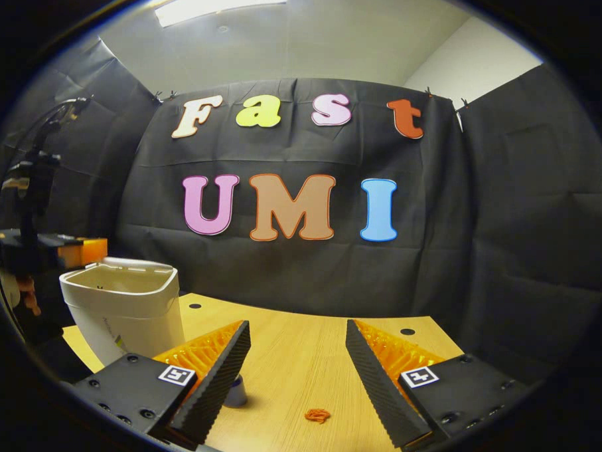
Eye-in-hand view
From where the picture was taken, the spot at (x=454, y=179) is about 35.2 inches away.
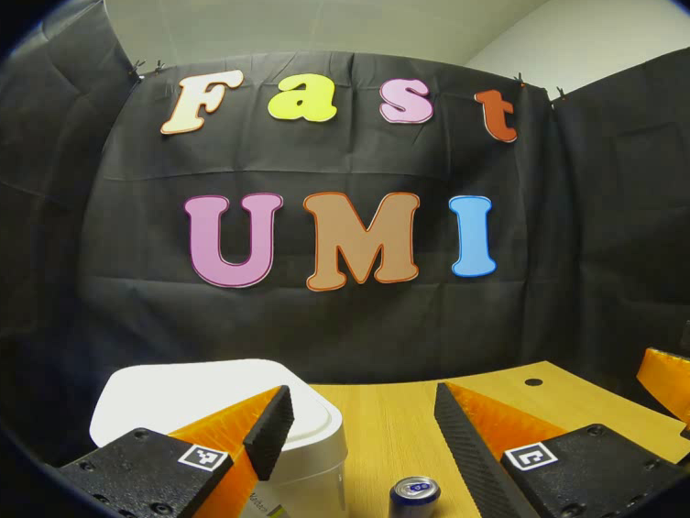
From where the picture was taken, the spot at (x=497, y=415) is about 3.7 inches away.
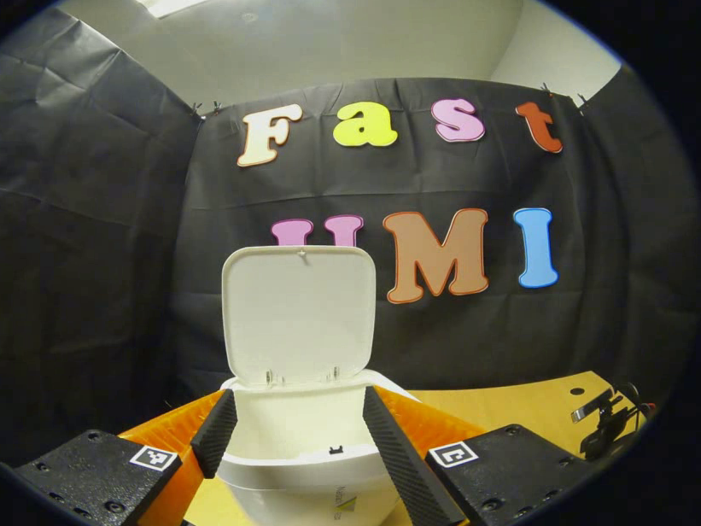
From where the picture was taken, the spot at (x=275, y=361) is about 11.4 inches away.
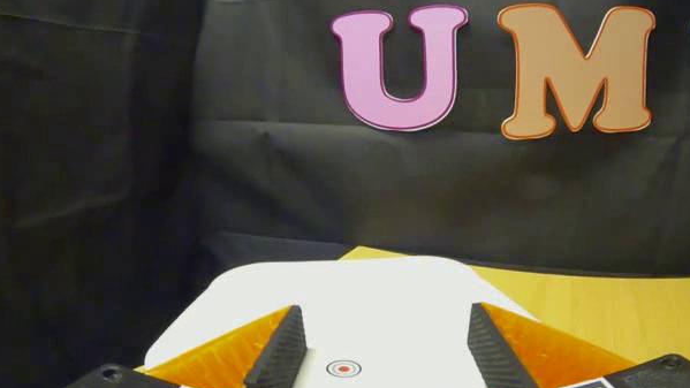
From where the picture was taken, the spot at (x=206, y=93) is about 35.1 inches away.
